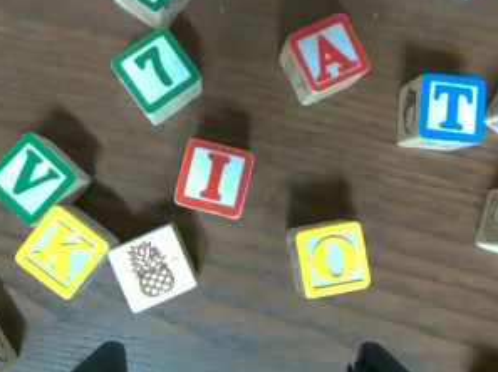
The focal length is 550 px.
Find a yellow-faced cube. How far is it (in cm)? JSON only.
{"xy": [329, 262], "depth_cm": 24.0}
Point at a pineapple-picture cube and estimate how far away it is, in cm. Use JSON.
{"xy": [151, 262], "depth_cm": 23.5}
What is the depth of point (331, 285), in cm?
24.0
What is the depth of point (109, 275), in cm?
26.3
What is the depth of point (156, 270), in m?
0.235
